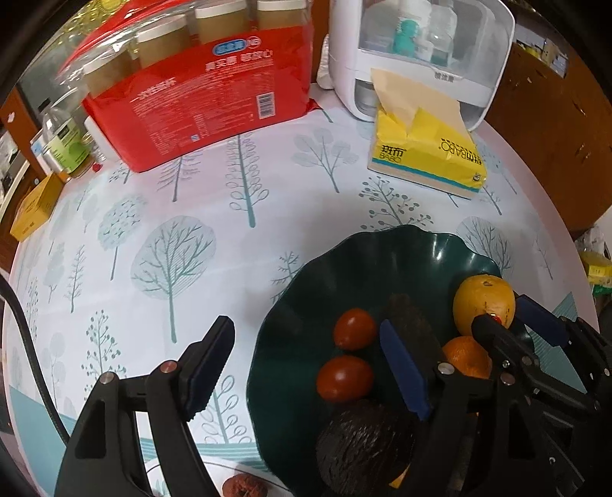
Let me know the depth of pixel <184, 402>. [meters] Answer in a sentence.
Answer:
The camera is separated from pixel <184, 402> by 0.061m.
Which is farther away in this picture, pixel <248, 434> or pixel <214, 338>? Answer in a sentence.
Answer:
Seen from the camera, of pixel <248, 434> and pixel <214, 338> the further one is pixel <248, 434>.
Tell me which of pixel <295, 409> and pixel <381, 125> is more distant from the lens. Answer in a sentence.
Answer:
Comparing pixel <381, 125> and pixel <295, 409>, the more distant object is pixel <381, 125>.
